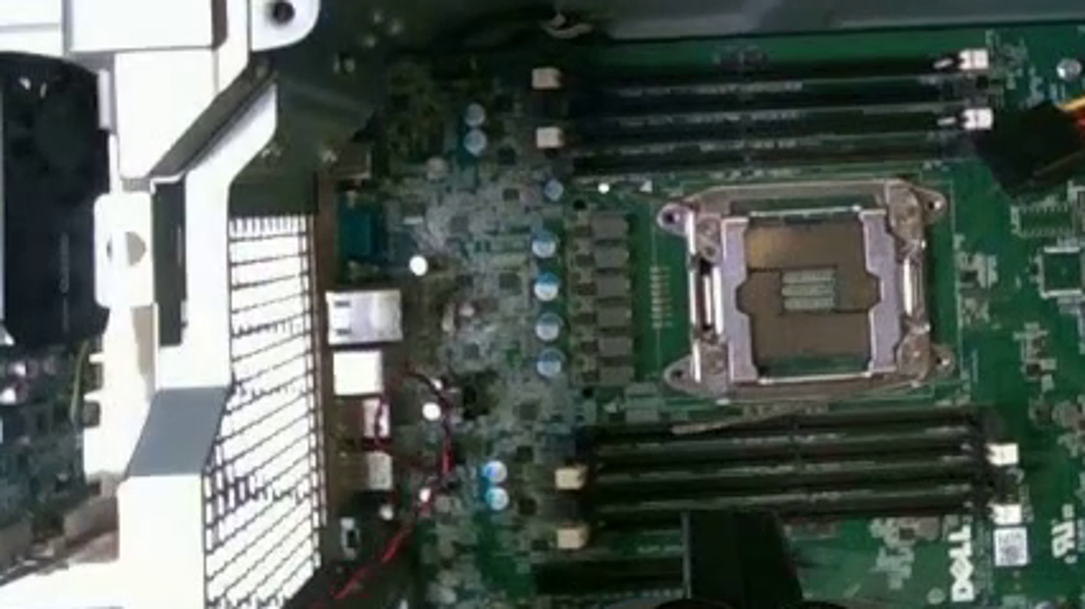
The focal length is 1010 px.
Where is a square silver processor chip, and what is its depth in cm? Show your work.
Location: (803, 266)
Opposite edges: (692, 295), (926, 284)
Apparent size = √((926 - 692)² + (295 - 284)²) = 234 px
Actual size ≈ 8.3 cm
Distance from the camera = focal length × actual size / apparent size = 1010 × 8.3 / 234 = 35.8 cm
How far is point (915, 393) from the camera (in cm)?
35.6
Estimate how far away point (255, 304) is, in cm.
27.6
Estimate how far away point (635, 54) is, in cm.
36.0
